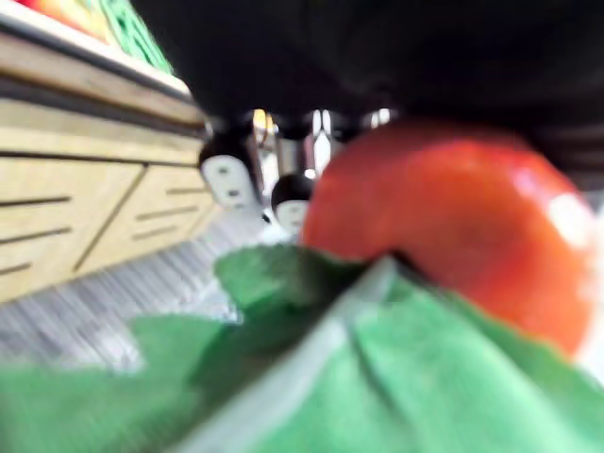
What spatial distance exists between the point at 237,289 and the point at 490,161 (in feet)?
0.22

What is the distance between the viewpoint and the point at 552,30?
4.3cm

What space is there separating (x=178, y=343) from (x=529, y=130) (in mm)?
94

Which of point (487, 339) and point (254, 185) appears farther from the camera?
point (254, 185)

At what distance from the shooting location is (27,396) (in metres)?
0.05

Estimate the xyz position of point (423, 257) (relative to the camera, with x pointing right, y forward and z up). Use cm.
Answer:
(2.8, 7.2, -0.5)

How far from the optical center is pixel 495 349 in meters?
0.06

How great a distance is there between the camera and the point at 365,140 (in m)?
0.08

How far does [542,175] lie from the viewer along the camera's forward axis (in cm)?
6.1

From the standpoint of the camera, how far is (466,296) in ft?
0.23

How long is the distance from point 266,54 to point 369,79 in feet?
0.08

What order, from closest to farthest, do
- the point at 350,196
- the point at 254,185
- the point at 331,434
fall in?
1. the point at 331,434
2. the point at 350,196
3. the point at 254,185

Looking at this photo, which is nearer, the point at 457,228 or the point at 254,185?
the point at 457,228

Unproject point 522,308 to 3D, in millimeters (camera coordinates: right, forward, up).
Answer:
(49, 66, -17)

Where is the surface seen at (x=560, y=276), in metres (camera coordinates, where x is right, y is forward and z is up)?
(0.054, 0.062, -0.009)

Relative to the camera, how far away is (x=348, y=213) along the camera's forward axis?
0.08m

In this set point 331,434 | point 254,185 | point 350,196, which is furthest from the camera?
point 254,185

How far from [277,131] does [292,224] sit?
3.6 cm

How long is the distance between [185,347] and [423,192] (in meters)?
0.07

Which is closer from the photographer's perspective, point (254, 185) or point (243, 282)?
point (243, 282)

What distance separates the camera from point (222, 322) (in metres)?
0.07

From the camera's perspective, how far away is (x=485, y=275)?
6.7 centimetres

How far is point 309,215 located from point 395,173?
0.092ft
